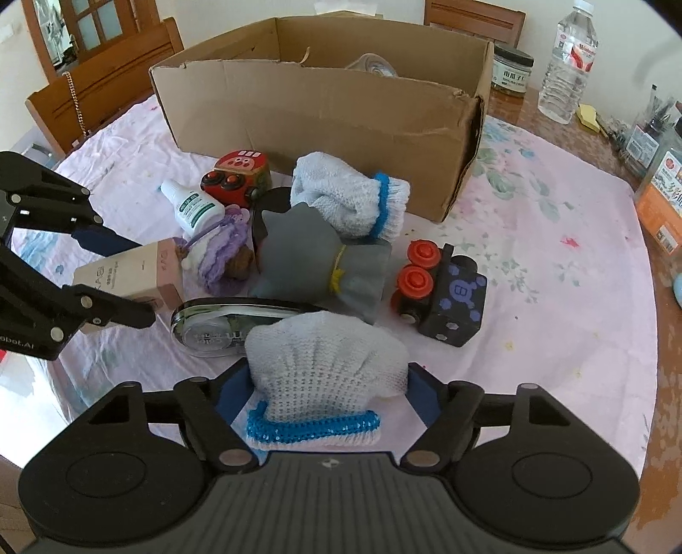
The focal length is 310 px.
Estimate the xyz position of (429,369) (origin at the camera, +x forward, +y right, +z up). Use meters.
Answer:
(0.164, 0.054, -0.042)

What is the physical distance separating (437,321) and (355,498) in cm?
12.4

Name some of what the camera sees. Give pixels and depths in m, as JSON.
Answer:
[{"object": "grey plush toy", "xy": [316, 260], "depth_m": 0.156}, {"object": "correction-tape dispenser", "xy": [222, 327], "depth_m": 0.149}, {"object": "purple crocheted pouch", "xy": [222, 251], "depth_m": 0.170}, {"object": "black toy train", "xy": [443, 289], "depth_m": 0.159}, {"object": "blue cuff", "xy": [313, 430], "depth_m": 0.114}, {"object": "pink tablecloth", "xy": [553, 255], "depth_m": 0.202}]

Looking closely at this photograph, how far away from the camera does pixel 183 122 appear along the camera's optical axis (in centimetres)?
25.3

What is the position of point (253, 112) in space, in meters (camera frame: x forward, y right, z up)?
(0.208, -0.058, 0.136)

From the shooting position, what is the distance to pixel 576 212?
22.9 centimetres

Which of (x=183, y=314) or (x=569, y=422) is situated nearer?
(x=569, y=422)

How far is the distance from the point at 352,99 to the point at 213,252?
122 mm

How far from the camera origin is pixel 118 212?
251mm

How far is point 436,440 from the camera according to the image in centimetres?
6.3

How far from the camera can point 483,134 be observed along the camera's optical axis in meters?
0.295

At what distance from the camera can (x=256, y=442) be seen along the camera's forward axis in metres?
0.111

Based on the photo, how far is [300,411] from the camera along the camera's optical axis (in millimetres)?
116

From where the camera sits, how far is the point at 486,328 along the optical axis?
0.174 metres

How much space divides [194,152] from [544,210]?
13.62 inches

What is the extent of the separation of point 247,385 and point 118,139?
0.430 metres

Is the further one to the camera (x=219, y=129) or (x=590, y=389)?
(x=219, y=129)
